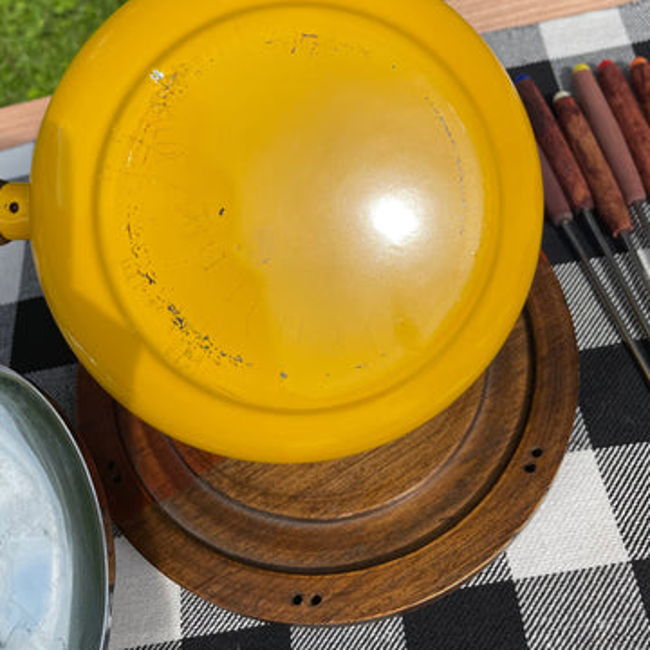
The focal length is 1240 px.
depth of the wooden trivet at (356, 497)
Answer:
66.2 centimeters
